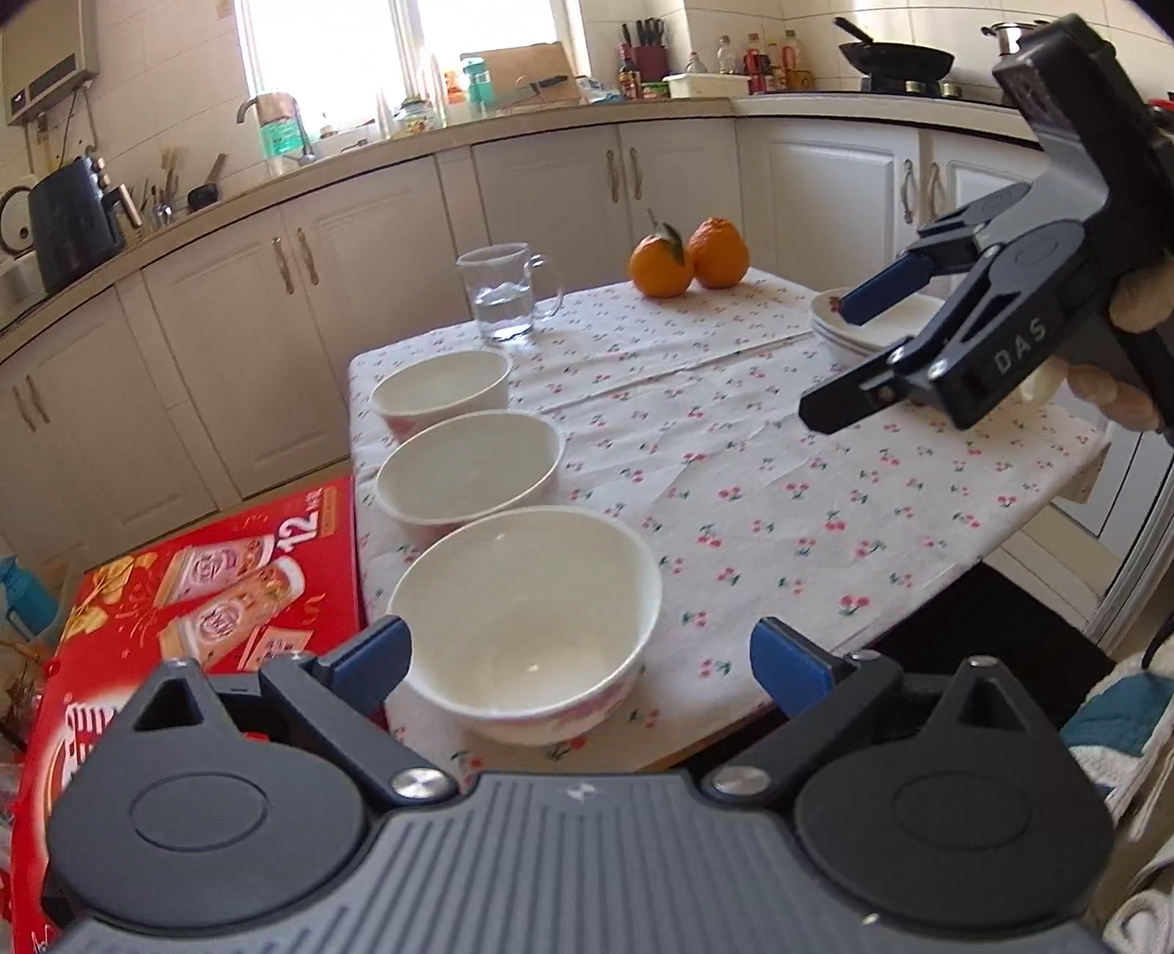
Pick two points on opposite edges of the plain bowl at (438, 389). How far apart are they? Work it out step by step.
Physical size ≈ 10.5 cm
Edges: (377, 412), (512, 368)
Size in pixels = √((512 − 377)² + (412 − 368)²) = 142 px
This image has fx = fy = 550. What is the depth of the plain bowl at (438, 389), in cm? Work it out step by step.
Distance from the camera = focal length × physical size ÷ size in pixels = 550 × 10.5 ÷ 142 = 40.7 cm
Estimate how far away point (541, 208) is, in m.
1.199
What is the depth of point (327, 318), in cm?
113.4
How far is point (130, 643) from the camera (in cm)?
30.9
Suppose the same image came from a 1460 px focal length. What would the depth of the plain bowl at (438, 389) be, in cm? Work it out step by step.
Distance from the camera = focal length × physical size ÷ size in pixels = 1460 × 10.5 ÷ 142 = 108.0 cm
